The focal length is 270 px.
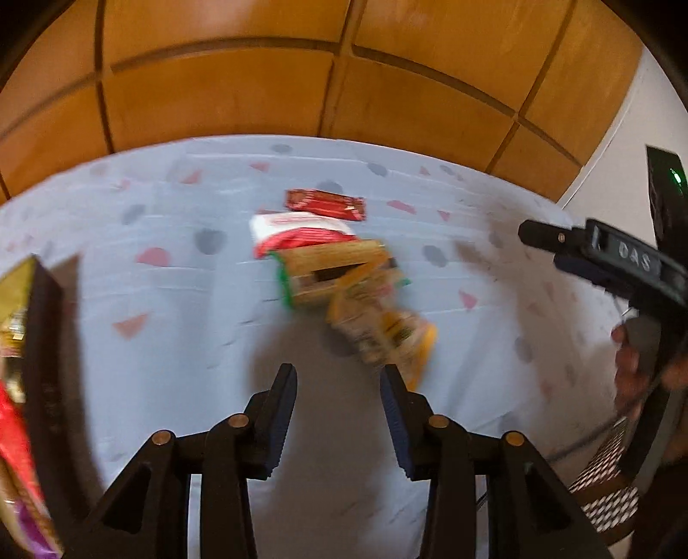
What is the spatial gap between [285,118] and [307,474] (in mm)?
451

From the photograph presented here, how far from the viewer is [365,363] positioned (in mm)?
185

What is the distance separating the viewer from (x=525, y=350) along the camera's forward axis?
233 mm

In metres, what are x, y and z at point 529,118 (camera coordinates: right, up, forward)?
(0.417, 0.397, 0.356)

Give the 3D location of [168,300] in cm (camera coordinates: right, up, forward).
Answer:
(-13.1, 0.0, 17.4)

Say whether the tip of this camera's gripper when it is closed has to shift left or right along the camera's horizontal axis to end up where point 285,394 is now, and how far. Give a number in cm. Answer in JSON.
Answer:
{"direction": "left", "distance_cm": 2.0}

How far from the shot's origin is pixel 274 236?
0.21 m

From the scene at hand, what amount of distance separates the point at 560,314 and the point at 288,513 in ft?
1.35

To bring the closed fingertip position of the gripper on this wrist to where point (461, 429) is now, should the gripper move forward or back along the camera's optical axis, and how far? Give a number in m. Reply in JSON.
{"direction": "back", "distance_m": 0.061}

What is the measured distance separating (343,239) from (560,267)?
0.696 ft

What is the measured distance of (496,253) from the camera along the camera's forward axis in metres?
0.31

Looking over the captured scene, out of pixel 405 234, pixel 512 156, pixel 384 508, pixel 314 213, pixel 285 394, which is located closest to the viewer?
pixel 285 394

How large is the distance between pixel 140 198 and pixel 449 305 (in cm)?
35.0

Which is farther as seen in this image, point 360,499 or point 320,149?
point 320,149

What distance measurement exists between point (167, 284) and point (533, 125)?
0.72m

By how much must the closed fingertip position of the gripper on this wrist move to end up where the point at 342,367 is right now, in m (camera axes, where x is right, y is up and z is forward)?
(0.003, -0.012, 0.050)

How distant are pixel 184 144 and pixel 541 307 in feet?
1.81

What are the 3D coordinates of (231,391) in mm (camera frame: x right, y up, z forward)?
(-69, -59, 154)

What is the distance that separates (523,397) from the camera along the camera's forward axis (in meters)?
0.20

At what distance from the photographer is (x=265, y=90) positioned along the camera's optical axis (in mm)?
293

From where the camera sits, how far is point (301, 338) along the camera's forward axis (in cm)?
18.5

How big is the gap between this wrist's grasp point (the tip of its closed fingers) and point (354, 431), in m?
0.06

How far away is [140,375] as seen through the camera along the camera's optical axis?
5.50 inches

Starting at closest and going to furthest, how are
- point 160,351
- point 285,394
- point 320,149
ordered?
point 285,394
point 160,351
point 320,149

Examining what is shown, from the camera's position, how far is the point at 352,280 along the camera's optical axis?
183 millimetres

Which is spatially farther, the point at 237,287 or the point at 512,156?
the point at 512,156

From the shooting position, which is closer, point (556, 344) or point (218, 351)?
point (218, 351)
